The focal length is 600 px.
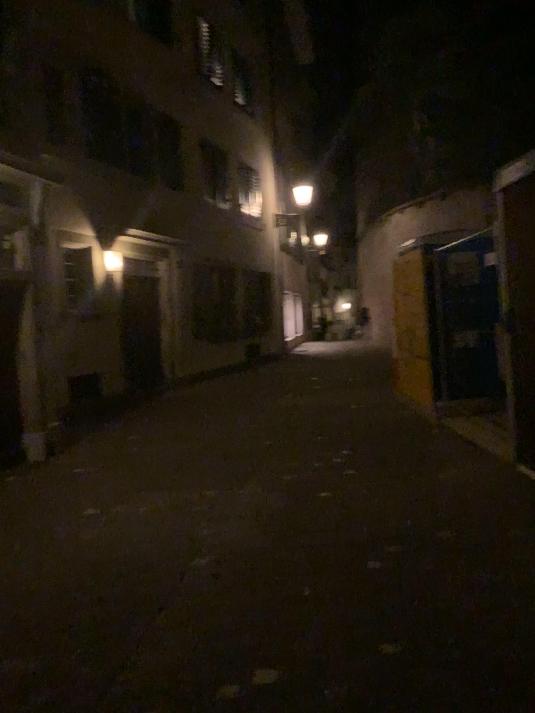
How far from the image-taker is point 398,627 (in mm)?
2807

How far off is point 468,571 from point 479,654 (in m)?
0.79

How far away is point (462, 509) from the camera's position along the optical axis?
166 inches

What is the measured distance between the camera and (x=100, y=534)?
13.6 feet

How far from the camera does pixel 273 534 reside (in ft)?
13.2

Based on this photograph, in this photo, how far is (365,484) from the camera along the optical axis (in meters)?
4.98

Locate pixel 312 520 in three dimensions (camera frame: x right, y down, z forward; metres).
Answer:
(0.33, 1.22, 4.23)

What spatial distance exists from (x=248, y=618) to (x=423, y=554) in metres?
1.18

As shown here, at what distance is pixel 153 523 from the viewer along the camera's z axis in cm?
435

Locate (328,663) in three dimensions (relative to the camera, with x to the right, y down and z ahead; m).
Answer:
(0.27, 1.36, 2.57)

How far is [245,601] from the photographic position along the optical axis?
316cm

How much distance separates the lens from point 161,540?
4.05 meters

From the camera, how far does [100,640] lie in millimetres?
2875

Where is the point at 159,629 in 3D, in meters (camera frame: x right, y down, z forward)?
(-0.53, 1.39, 2.95)
